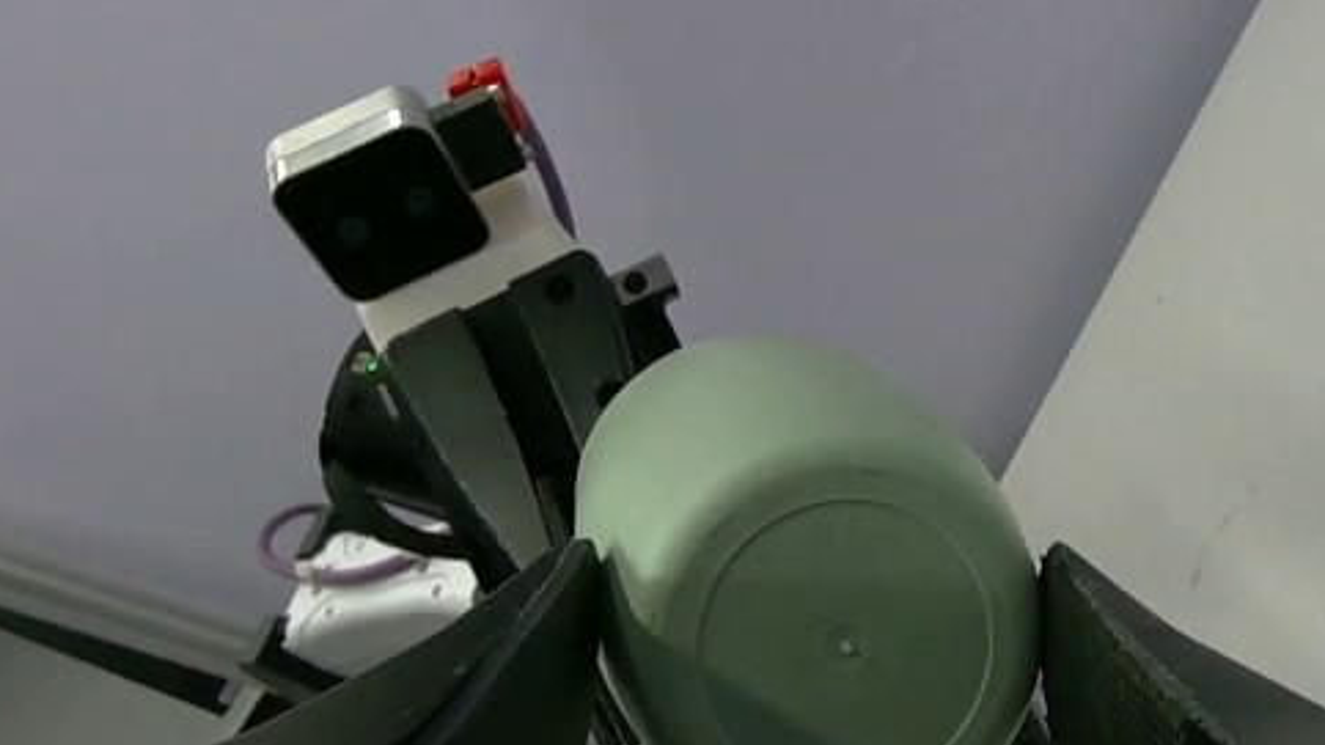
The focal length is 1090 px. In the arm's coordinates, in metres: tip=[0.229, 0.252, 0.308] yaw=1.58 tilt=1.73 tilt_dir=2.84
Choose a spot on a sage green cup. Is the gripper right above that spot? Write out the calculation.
Sage green cup: pixel (820, 641)
Going straight down, the gripper lands at: (817, 540)
Error right in the picture ≈ 0.004 m
Error up in the picture ≈ -0.024 m
Picture right, in the arm's axes = (cos(yaw), sin(yaw)) = (cos(1.58), sin(1.58)) = (-0.009, 1.000)
Picture up, in the arm's axes = (-sin(yaw), cos(yaw)) = (-1.000, -0.009)
Move = error right · picture right + error up · picture up = 0.004 · (-0.009, 1.000) + (-0.024) · (-1.000, -0.009) = (0.024, 0.004) m
Goal = tip + move = (0.229, 0.252) + (0.024, 0.004) = (0.253, 0.256) m
Length of the move = √(0.024² + 0.004²) = 0.024 m
Lined up (within 0.02 m)? 0.024 ≥ 0.02, so no
